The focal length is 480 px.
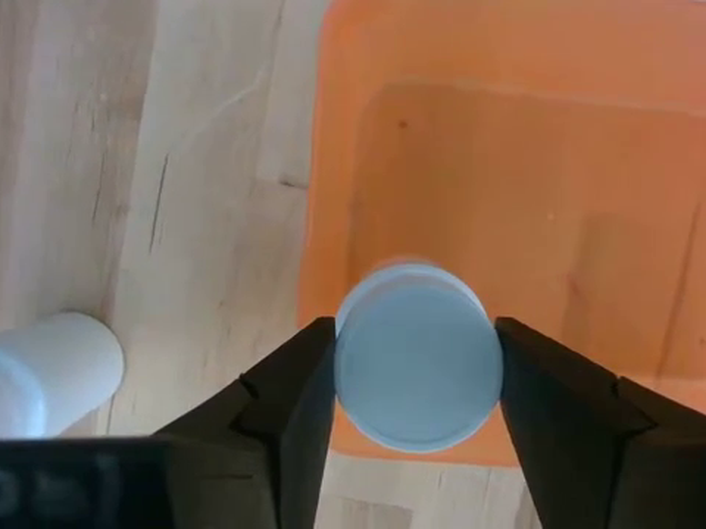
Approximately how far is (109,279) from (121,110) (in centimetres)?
6.6

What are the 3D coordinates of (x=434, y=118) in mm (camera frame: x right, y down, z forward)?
(32, -57, 185)

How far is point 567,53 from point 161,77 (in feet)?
0.515

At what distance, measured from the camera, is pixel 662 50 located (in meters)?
0.181

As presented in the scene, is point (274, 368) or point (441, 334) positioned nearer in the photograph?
point (274, 368)

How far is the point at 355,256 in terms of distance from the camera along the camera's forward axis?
0.190m

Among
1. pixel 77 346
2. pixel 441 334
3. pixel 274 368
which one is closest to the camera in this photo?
pixel 274 368

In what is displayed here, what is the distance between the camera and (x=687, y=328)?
0.622ft

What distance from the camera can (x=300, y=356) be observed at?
0.279 feet

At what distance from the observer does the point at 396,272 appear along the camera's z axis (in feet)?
0.349

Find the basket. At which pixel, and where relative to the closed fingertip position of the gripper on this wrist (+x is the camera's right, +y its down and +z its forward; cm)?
(558,221), offset (6.5, -3.6, 7.9)

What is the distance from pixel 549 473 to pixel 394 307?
0.042 metres

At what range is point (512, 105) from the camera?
18.4 centimetres

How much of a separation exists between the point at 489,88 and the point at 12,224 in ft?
0.632

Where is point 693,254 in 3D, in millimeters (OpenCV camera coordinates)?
(139, -4, 187)

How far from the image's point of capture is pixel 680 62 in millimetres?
181

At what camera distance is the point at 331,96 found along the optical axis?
18.5cm

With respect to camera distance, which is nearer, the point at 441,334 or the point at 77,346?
the point at 441,334
